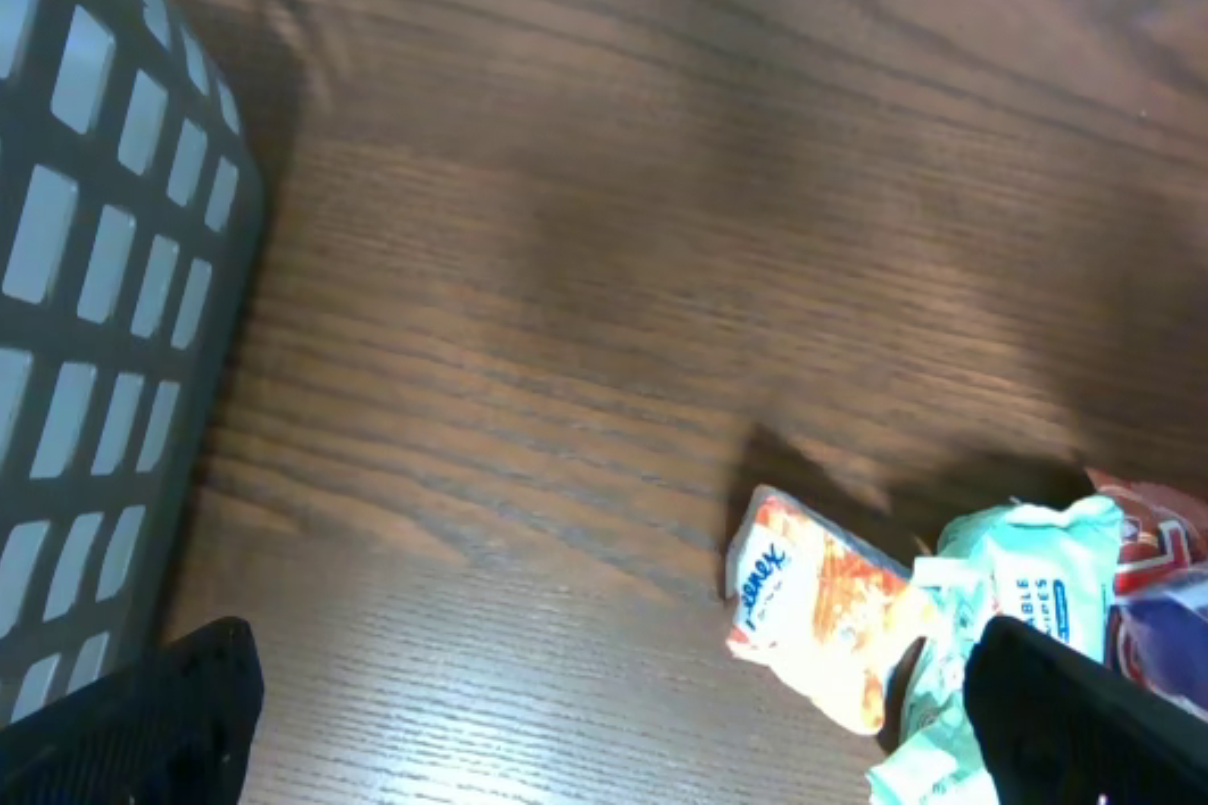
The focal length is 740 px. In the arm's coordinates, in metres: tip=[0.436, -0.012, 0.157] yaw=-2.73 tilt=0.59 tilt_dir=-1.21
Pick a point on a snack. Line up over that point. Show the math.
Snack: at (829, 619)
Going straight down, the gripper lands at: (590, 557)
Gap right in the image ≈ 0.069 m
Gap up in the image ≈ -0.014 m
Image right, in the arm's axes = (cos(yaw), sin(yaw)) = (cos(-2.73), sin(-2.73)) = (-0.916, -0.400)
Image up, in the arm's axes = (-sin(yaw), cos(yaw)) = (0.400, -0.916)
Move = gap right × image right + gap up × image up = 0.069 × (-0.916, -0.400) + (-0.014) × (0.400, -0.916) = (-0.069, -0.015) m
Target = tip + move = (0.436, -0.012) + (-0.069, -0.015) = (0.367, -0.027) m
Length of the move = √((-0.069)² + (-0.015)²) = 0.071 m
Already lined up (within 0.02 m)? 0.071 ≥ 0.02, so no
